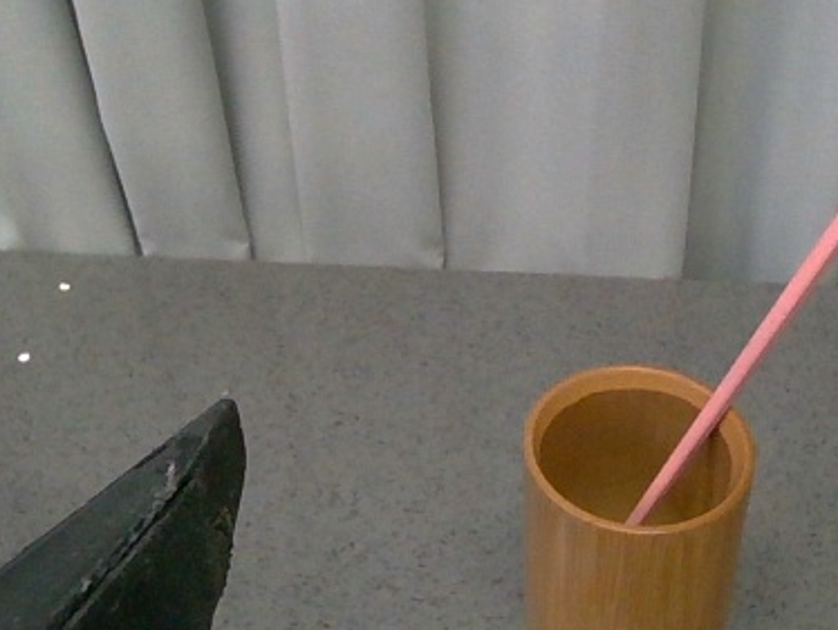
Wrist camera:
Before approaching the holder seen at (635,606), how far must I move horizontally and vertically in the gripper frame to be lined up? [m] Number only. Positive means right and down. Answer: (0.031, 0.192)
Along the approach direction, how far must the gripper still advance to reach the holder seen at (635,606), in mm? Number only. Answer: 119
